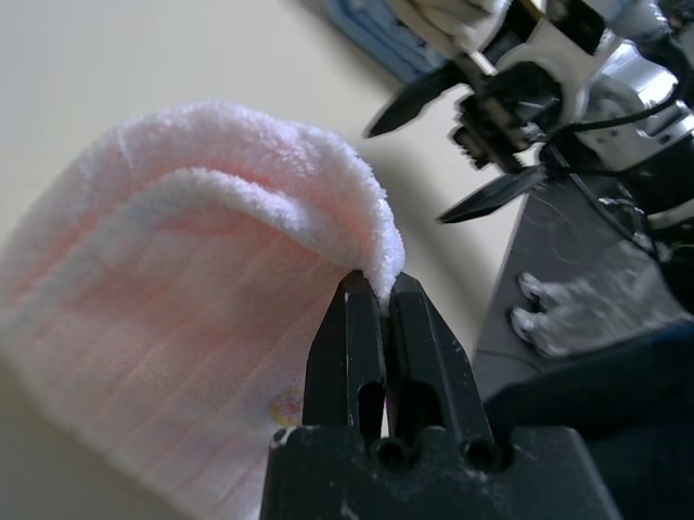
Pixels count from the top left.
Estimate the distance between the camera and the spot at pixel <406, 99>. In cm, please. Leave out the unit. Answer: 27.8
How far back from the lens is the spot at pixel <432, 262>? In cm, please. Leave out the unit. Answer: 34.7
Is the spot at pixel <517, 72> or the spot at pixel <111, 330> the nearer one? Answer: spot at pixel <111, 330>
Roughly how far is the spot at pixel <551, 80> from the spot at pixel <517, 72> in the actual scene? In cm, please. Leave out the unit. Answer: 2.4
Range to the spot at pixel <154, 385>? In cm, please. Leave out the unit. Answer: 15.1
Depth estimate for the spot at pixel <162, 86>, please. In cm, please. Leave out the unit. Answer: 27.3
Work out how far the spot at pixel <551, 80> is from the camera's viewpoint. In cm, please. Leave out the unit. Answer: 28.6
